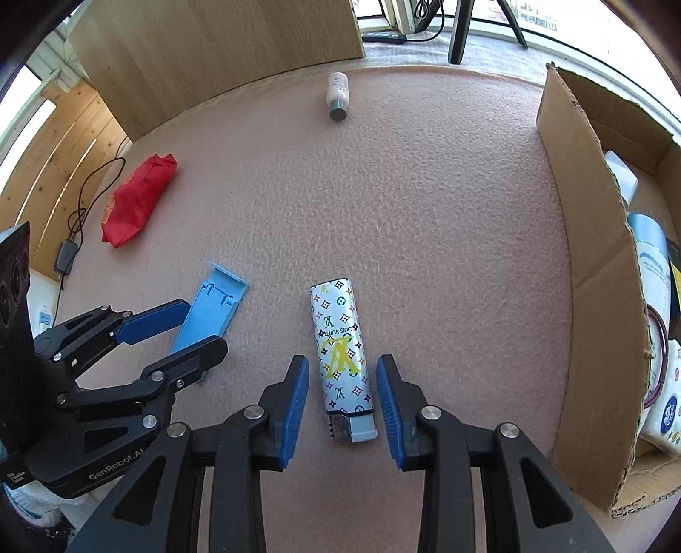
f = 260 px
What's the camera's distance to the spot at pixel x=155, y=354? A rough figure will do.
17 centimetres.
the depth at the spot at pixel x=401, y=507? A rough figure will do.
10 centimetres.
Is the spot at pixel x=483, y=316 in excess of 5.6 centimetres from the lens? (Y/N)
Y.
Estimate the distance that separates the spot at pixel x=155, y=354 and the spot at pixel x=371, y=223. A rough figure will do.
19 centimetres.
